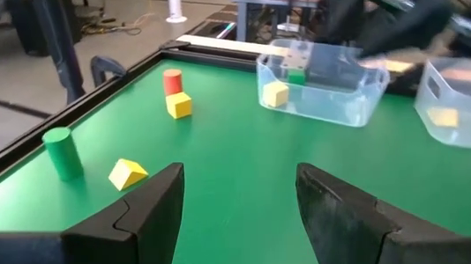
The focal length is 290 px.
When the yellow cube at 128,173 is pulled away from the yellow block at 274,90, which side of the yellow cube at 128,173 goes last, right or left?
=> right
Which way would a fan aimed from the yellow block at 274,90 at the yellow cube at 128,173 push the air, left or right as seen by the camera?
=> left
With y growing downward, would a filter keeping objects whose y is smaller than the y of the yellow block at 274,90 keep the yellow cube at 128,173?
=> no
